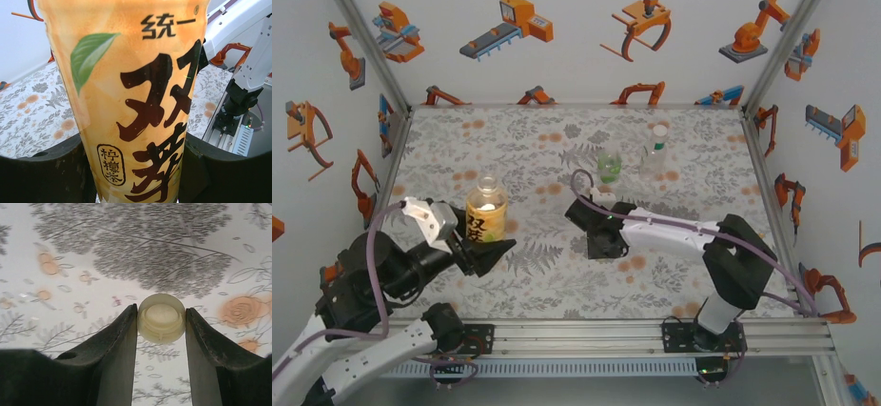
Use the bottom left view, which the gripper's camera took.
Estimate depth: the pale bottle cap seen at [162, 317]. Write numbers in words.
Fourteen centimetres.

